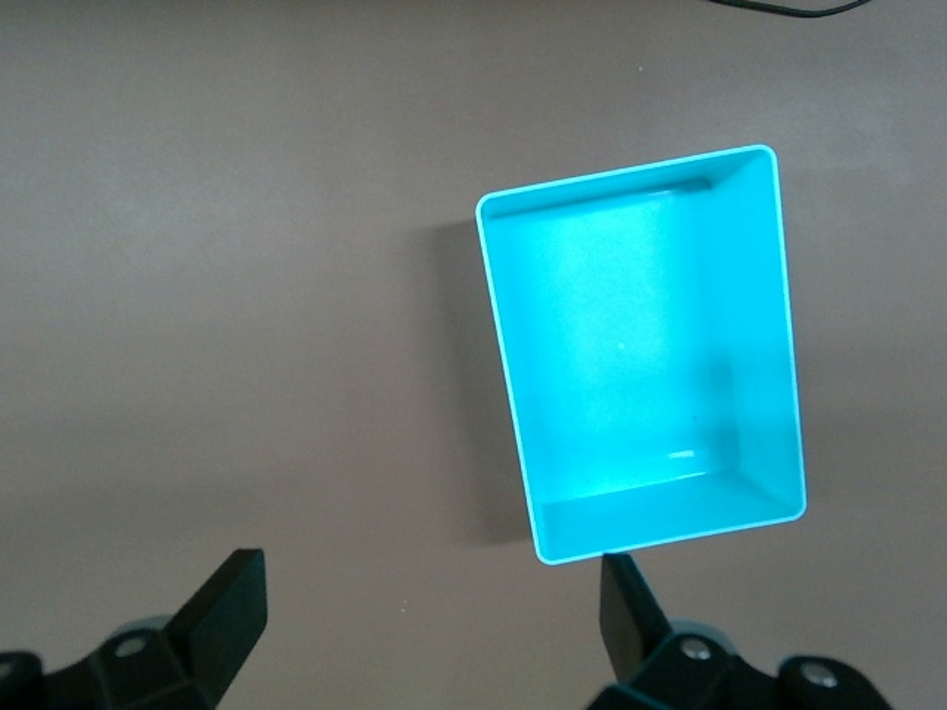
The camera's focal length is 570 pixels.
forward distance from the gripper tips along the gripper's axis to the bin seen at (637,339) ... 0.41 metres
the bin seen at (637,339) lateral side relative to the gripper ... right
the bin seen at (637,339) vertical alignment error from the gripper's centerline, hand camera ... up by 0.03 metres
